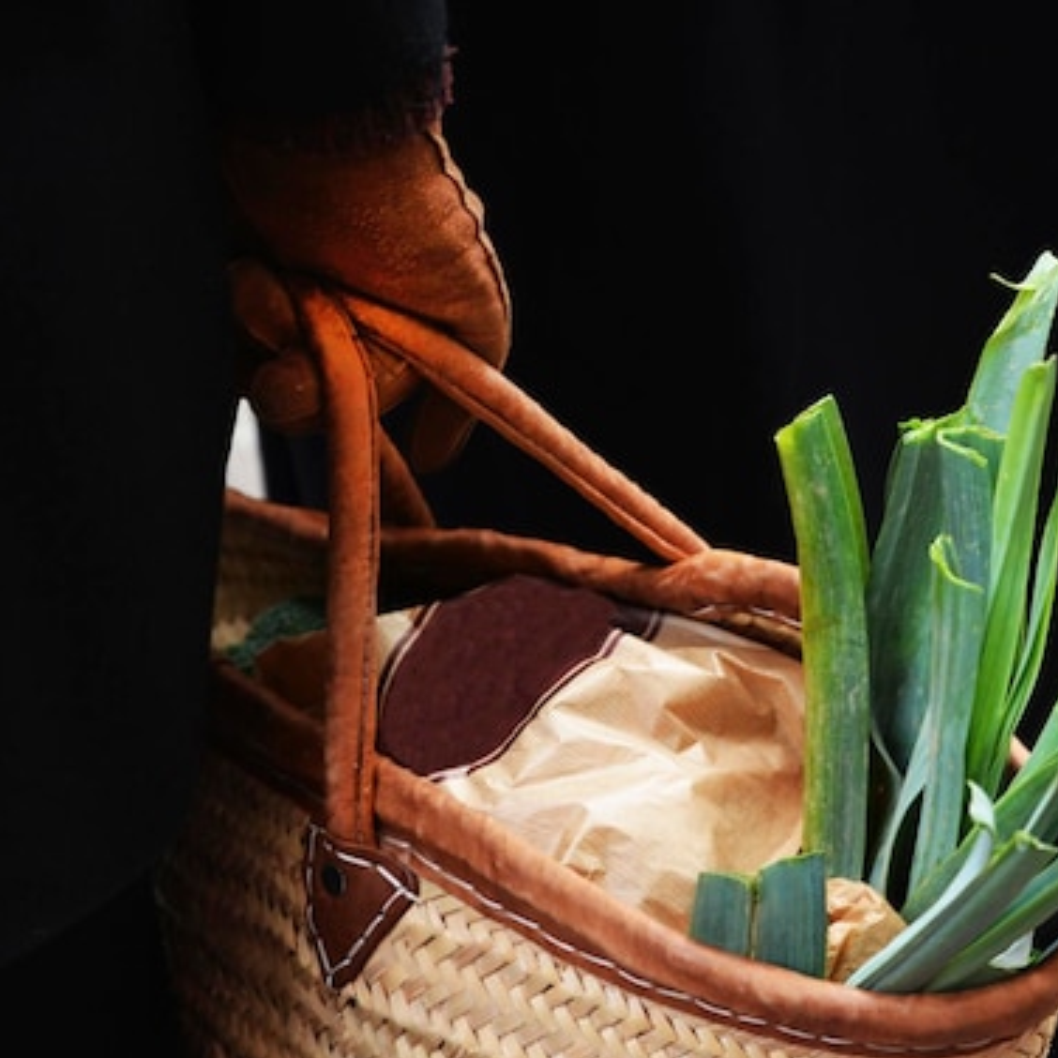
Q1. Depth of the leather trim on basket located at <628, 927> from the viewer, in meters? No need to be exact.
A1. 1.4

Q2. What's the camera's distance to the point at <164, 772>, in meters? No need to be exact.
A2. 1.4

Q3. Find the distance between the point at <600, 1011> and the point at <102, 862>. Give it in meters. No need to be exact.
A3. 0.2

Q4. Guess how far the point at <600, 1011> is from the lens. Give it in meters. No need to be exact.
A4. 1.4

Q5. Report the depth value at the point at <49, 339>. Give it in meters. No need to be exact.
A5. 1.3

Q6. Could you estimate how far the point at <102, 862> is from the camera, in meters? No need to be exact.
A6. 1.4

